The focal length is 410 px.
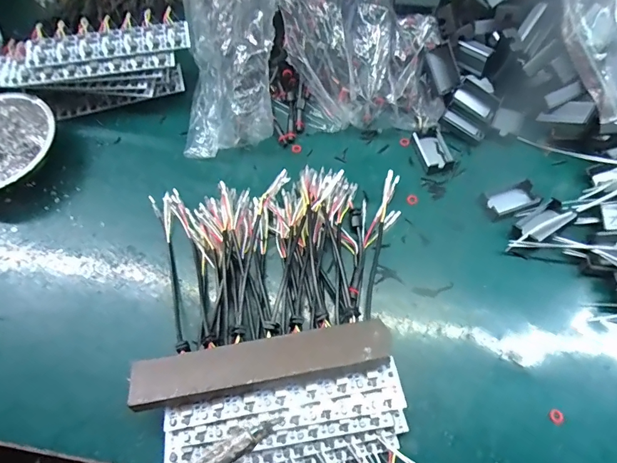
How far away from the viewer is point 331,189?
0.424 meters

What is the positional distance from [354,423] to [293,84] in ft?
1.216

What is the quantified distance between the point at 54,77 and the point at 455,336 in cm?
48.4

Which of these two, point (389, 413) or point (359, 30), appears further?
point (359, 30)

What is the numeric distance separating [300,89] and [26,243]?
337mm

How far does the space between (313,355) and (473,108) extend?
0.342 metres

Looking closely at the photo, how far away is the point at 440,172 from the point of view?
45.0 centimetres

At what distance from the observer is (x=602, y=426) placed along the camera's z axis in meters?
0.326

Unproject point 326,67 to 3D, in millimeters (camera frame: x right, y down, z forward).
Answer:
(18, -170, 428)

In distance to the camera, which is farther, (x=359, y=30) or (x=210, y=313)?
(x=359, y=30)

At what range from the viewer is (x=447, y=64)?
0.456 meters

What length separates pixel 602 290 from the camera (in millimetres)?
383

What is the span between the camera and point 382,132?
48.0 cm

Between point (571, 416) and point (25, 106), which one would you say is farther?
point (25, 106)

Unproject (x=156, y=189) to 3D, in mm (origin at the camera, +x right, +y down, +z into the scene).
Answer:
(-163, -45, 444)

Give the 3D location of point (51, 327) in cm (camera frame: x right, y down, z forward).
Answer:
(-23.8, 8.9, 38.4)

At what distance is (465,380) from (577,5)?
378mm

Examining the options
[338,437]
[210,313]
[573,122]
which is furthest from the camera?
[573,122]

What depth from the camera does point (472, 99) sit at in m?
0.482

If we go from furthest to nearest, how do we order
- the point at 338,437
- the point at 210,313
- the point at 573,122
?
the point at 573,122, the point at 210,313, the point at 338,437

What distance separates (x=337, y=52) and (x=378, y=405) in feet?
1.092

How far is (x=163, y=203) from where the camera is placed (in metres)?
0.429

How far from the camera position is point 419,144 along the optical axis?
18.32 inches
